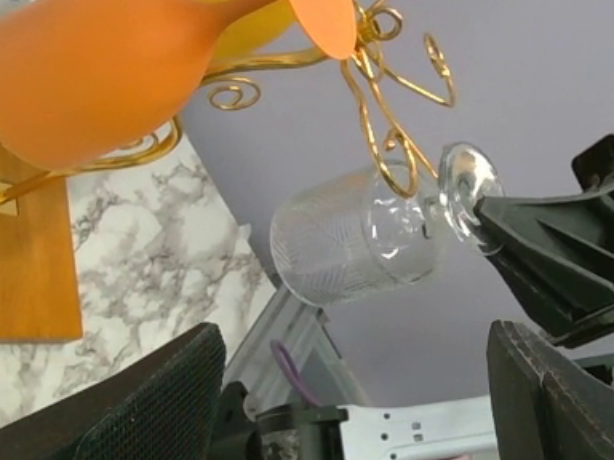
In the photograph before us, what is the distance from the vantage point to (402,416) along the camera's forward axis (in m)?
0.591

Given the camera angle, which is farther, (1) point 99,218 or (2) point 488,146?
(2) point 488,146

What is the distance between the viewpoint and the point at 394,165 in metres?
0.355

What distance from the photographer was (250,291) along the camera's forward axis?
2.660ft

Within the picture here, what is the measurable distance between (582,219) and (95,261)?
1.399 ft

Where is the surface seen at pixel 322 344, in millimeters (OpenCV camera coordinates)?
(22, 150, 908)

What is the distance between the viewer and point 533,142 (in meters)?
0.727

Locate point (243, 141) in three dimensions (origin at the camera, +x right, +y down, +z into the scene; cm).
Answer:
(-7.2, -10.4, 83.7)

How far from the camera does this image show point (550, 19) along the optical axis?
2.185 ft

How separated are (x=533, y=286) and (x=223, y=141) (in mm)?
566

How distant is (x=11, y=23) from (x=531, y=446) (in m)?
0.330

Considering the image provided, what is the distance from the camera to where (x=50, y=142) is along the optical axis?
1.146 feet

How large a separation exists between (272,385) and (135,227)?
0.790ft

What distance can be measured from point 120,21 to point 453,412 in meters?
0.430

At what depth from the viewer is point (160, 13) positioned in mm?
326

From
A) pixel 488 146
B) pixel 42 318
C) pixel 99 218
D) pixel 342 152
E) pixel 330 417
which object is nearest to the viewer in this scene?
pixel 42 318

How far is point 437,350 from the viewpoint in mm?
902

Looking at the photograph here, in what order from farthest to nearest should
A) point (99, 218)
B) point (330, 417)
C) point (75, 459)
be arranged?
1. point (99, 218)
2. point (330, 417)
3. point (75, 459)

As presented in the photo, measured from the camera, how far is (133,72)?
32.8cm

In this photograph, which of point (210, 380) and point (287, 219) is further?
point (287, 219)

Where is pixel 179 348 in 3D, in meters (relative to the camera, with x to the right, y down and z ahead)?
(-0.022, 0.021, 0.126)

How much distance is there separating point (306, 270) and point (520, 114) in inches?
17.46

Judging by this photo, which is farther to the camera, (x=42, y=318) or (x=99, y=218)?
(x=99, y=218)
